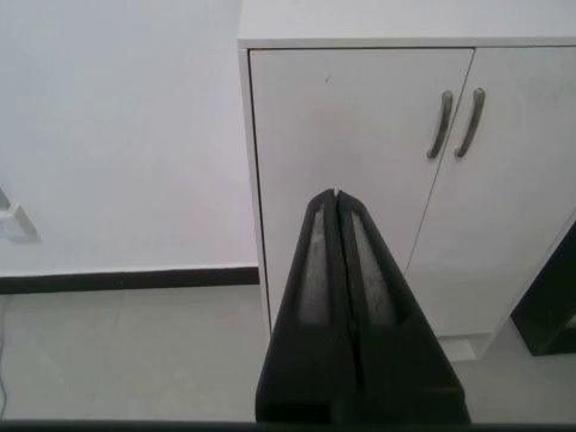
<question>What's the range from the camera to the surface at (565, 214)? Answer in a sentence.</question>
<answer>The surface at (565, 214) appears at a camera distance of 0.549m.</answer>
<question>How far does the camera sit from the surface at (22, 214)? Answer in a sentence.</question>
<answer>From the look of it, the surface at (22, 214) is 0.829m from the camera.</answer>
<question>Camera distance of the surface at (144, 229)? Answer in a sentence.</question>
<answer>The range from the camera to the surface at (144, 229) is 0.884m.</answer>
<question>Estimate the distance between the camera and the surface at (504, 60). Answer in a sentence.</question>
<answer>Measured from the camera, the surface at (504, 60) is 0.392m away.</answer>
<question>How far away does the surface at (515, 76) sit from the point where this was shot? Answer in a sentence.</question>
<answer>The surface at (515, 76) sits 0.404m from the camera.</answer>
<question>Estimate how far the surface at (504, 60) lies from the surface at (565, 214) in the physical scene. Answer in a sentence.</question>
<answer>The distance separating the surface at (565, 214) and the surface at (504, 60) is roughly 0.285m.</answer>
<question>Give me the depth of the surface at (114, 153). Answer in a sentence.</question>
<answer>Seen from the camera, the surface at (114, 153) lies at a depth of 0.744m.</answer>
